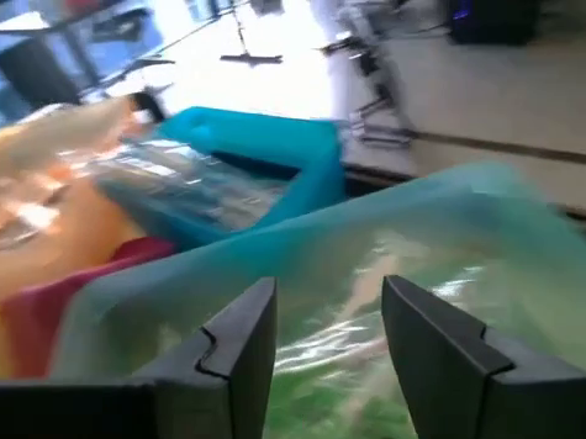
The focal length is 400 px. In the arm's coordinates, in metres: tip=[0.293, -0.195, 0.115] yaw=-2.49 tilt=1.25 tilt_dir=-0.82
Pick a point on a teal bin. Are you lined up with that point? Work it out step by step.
Teal bin: at (294, 143)
Going straight down, the gripper lands at: (383, 428)
Error right in the picture ≈ -0.036 m
Error up in the picture ≈ 0.226 m
Picture right, in the arm's axes = (cos(yaw), sin(yaw)) = (cos(-2.49), sin(-2.49)) = (-0.795, -0.606)
Picture up, in the arm's axes = (-sin(yaw), cos(yaw)) = (0.606, -0.795)
Move = error right × picture right + error up × picture up = -0.036 × (-0.795, -0.606) + 0.226 × (0.606, -0.795) = (0.166, -0.158) m
Target = tip + move = (0.293, -0.195) + (0.166, -0.158) = (0.459, -0.353) m
Distance to move = √(0.166² + (-0.158)²) = 0.229 m
Lined up (within 0.02 m)? 0.229 ≥ 0.02, so no
